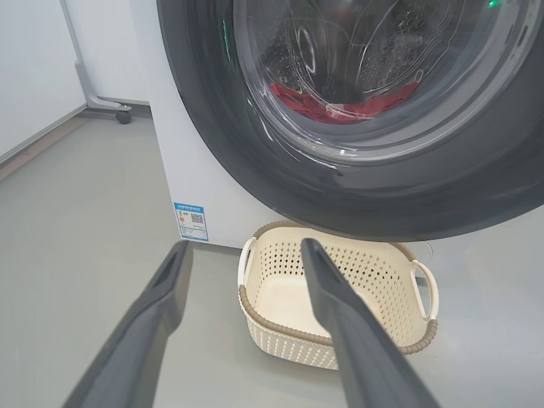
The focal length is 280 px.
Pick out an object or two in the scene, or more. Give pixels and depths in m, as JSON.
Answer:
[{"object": "white washing machine", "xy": [196, 170], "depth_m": 0.495}]

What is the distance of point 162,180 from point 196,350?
0.50 meters

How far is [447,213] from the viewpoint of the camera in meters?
0.38

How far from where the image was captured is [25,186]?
0.71m

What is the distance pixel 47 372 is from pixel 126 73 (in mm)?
913

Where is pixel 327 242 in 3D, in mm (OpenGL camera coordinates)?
(103, -72, -528)

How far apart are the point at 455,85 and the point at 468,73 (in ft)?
0.06

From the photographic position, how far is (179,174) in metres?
0.51

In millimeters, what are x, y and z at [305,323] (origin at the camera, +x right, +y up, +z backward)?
(62, -219, -507)

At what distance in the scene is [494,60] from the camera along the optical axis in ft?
1.13

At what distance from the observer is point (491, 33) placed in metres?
0.34

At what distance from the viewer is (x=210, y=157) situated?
0.47 meters

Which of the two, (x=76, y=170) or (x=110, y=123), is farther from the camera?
(x=110, y=123)

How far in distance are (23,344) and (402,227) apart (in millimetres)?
632

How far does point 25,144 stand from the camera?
2.594ft

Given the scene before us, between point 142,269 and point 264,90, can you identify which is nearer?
point 264,90

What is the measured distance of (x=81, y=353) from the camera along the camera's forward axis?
16.35 inches
